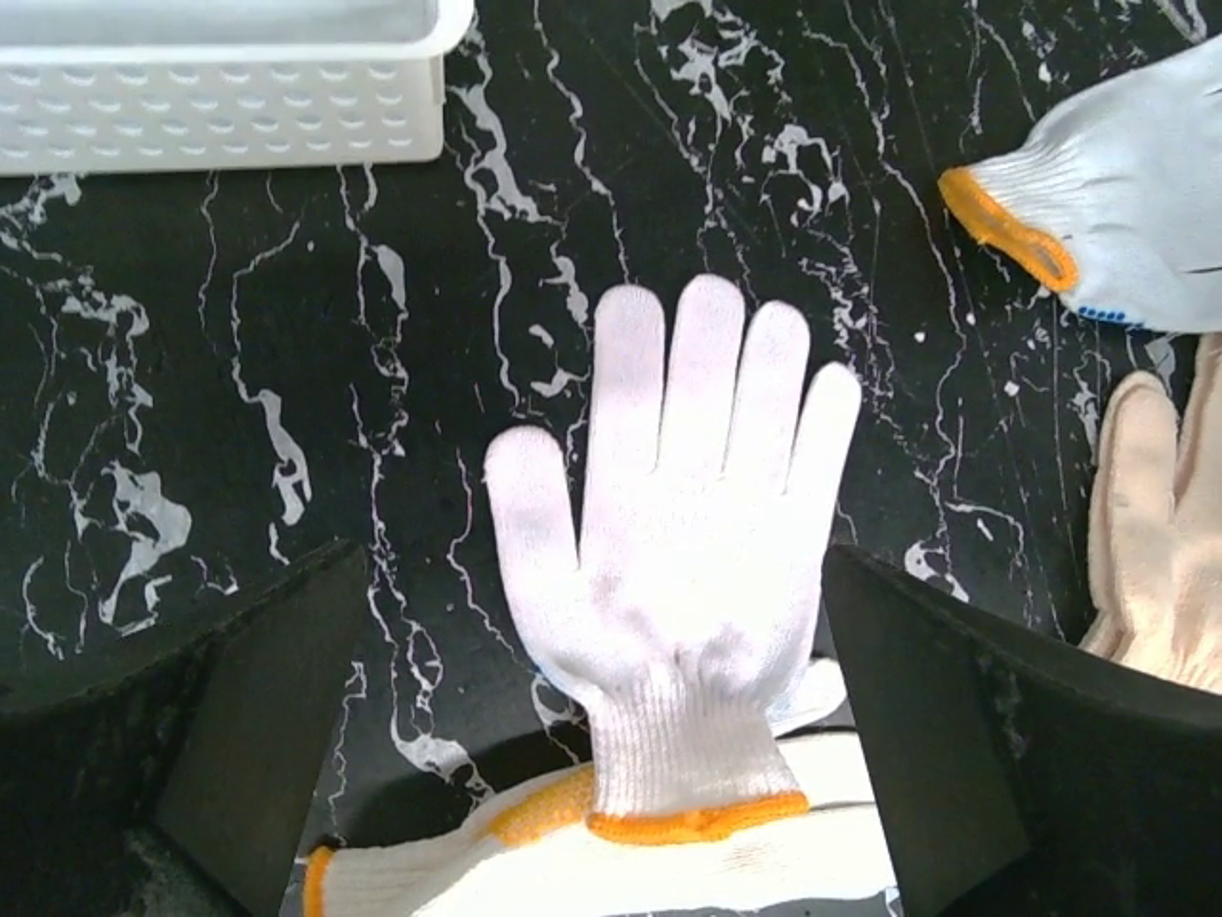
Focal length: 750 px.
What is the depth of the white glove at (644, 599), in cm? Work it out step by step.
Real span ≈ 20.9 cm
Edges: (609, 816), (698, 277)
Apparent span = √((698 - 609)² + (816 - 277)²) = 546 px
Distance = focal length × real span / apparent span = 750 × 20.9 / 546 = 28.7 cm
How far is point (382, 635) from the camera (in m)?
0.287
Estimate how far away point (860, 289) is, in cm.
32.7
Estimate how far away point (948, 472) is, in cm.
32.5
